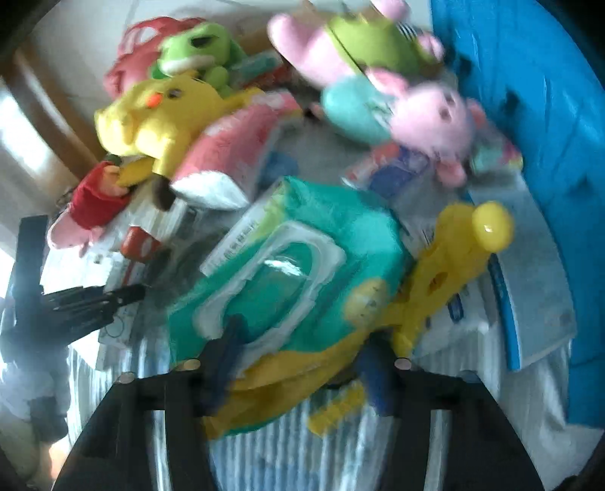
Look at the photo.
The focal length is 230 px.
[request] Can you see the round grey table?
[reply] no
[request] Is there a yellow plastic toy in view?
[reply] yes
